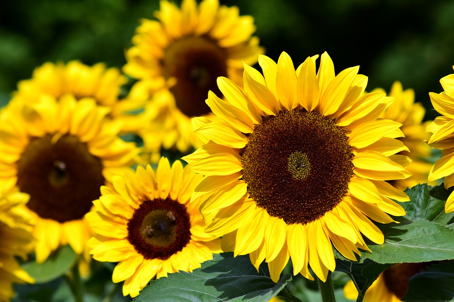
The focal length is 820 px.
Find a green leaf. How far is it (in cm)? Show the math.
Pixel: (51, 266)
Opposite edges: (30, 275), (76, 254)
Apparent span = sqrt((76 - 30)**2 + (275 - 254)**2) = 51 px
True span ~ 5.1 cm
Depth = focal length * true span / apparent span = 820 * 5.1 / 51 = 82.0 cm
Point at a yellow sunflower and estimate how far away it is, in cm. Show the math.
Pixel: (297, 165)
Opposite edges: (275, 281), (310, 58)
Apparent span = sqrt((310 - 275)**2 + (281 - 58)**2) = 226 px
True span ~ 15.6 cm
Depth = focal length * true span / apparent span = 820 * 15.6 / 226 = 56.6 cm
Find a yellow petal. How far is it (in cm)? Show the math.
Pixel: (286, 82)
Opposite edges: (283, 51), (289, 110)
Apparent span = sqrt((289 - 283)**2 + (110 - 51)**2) = 59 px
True span ~ 4.0 cm
Depth = focal length * true span / apparent span = 820 * 4.0 / 59 = 55.6 cm
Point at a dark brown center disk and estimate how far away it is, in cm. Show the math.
Pixel: (297, 165)
Opposite edges: (296, 222), (298, 110)
Apparent span = sqrt((298 - 296)**2 + (222 - 110)**2) = 112 px
True span ~ 7.8 cm
Depth = focal length * true span / apparent span = 820 * 7.8 / 112 = 57.1 cm
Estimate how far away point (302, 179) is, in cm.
57.0
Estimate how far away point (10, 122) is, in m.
0.82
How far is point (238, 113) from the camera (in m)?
0.57
